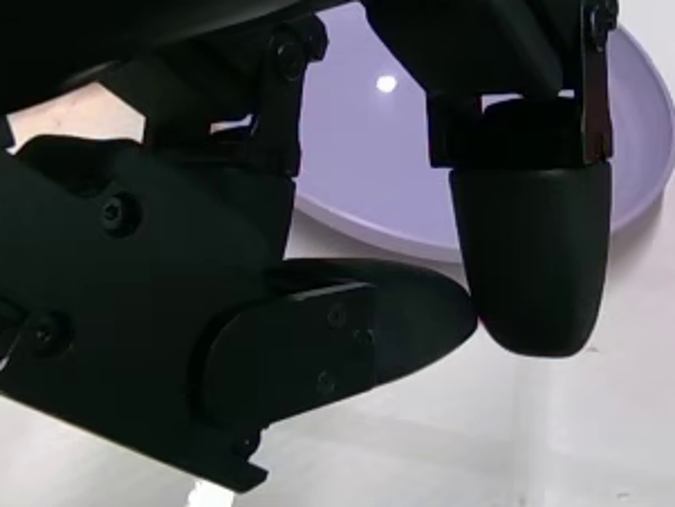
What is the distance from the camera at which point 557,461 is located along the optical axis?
27.2cm

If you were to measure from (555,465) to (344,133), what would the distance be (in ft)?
0.480

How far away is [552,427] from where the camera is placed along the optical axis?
0.915 feet

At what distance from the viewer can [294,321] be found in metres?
0.116

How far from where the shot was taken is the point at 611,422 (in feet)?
0.927

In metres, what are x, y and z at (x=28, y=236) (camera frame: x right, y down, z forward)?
(-0.029, -0.002, 0.090)

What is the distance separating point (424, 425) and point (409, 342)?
0.484ft

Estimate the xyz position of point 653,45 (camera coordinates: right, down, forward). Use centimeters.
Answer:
(15.7, -10.3, 42.0)

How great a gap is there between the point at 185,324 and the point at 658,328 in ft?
0.798

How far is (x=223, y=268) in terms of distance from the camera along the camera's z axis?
0.110 meters

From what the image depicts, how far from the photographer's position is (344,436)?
26.8cm

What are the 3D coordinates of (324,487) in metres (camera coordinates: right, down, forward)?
(-0.003, 0.065, 0.258)

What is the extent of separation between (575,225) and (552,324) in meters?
0.017

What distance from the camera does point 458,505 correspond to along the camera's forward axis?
0.259 meters

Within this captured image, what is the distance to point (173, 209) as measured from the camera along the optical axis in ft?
0.340

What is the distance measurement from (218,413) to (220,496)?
152mm

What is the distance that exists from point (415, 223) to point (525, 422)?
0.081 m

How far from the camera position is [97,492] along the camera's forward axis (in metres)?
0.250
